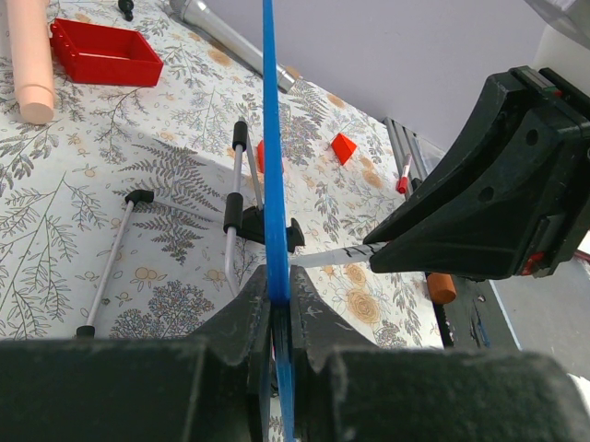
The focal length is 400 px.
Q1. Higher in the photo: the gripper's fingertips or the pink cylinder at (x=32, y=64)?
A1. In the photo, the pink cylinder at (x=32, y=64) appears higher than the gripper's fingertips.

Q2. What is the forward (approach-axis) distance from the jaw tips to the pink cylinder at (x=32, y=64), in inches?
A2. It's 9.9in.

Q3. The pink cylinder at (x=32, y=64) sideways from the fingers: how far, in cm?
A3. Best guess: 22.3cm left.

